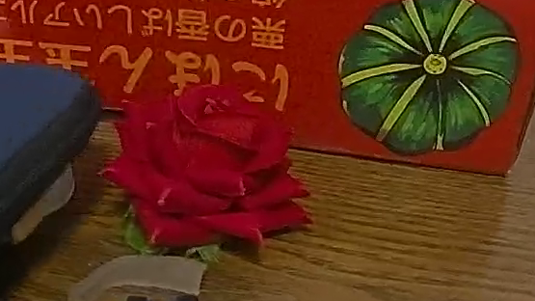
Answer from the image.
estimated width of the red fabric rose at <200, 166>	4.7 cm
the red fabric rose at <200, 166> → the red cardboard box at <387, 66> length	7.3 cm
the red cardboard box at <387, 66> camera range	21.9 cm
